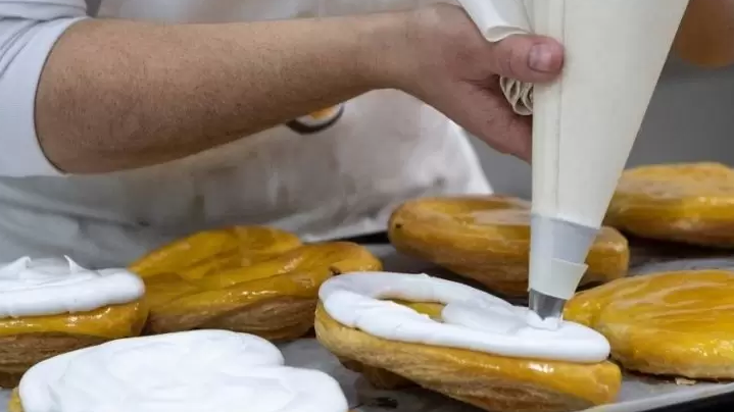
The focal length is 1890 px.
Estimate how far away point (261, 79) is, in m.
1.194
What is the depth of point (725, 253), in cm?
138.9
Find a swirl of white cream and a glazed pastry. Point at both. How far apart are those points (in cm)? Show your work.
Swirl of white cream: at (456, 320), depth ≈ 106.6 cm
Glazed pastry: at (463, 346), depth ≈ 101.6 cm
Difference across the image ≈ 1.1 cm
Depth difference = 106.6 − 101.6 = 5.0 cm
Straight-line distance = √(difference across the image² + depth difference²) = √(1.1² + 5.0²) = 5.1 cm
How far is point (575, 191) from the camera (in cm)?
104.9
